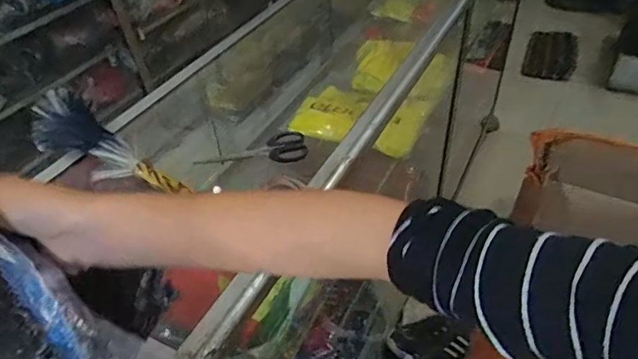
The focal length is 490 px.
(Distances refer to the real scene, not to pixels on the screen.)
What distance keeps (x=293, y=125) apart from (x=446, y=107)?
1.367 feet

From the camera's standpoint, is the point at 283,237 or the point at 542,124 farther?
the point at 542,124

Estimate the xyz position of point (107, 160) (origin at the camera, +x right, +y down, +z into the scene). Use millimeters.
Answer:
(-281, -26, 654)

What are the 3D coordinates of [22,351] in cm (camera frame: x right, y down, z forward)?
(-15.7, 9.1, 26.1)

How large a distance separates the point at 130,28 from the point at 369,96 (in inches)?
58.27

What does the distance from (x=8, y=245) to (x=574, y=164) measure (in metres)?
0.956

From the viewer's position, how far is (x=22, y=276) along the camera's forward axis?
0.278 m

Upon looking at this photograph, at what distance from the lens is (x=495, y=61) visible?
2217mm

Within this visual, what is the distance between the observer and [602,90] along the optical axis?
2.486m

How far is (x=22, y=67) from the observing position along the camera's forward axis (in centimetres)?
173.5

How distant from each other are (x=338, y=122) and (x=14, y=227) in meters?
0.814

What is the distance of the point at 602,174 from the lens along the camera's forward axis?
3.133 ft

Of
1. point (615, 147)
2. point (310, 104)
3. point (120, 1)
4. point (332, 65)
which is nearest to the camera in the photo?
point (615, 147)

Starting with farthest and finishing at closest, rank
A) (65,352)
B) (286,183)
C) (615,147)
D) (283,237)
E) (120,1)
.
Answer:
(120,1) > (615,147) > (286,183) > (283,237) > (65,352)

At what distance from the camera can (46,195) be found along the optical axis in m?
0.303

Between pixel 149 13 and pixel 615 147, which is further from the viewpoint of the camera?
pixel 149 13

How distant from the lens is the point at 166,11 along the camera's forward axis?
7.640 ft

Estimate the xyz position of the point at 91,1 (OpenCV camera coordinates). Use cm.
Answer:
(-91.6, -72.0, 197.2)

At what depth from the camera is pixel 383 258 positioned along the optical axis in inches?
14.11

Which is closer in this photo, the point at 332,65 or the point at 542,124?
the point at 332,65

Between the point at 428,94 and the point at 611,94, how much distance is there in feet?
6.017

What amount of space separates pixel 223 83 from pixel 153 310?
2539 mm

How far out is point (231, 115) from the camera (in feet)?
8.448
